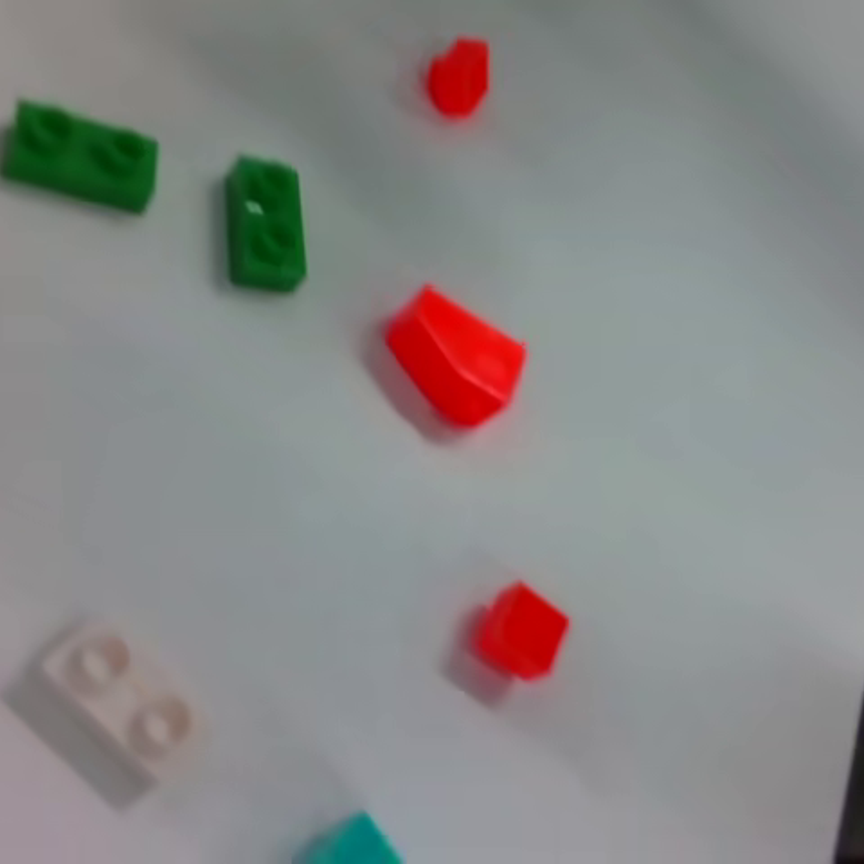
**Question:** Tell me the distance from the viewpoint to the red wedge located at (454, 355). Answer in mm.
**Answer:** 261 millimeters

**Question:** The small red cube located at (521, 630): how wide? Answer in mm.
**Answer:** 18 millimeters

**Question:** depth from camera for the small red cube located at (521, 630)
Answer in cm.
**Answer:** 24.1 centimeters

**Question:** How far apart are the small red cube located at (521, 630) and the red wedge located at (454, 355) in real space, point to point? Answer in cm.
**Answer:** 6.7 centimeters

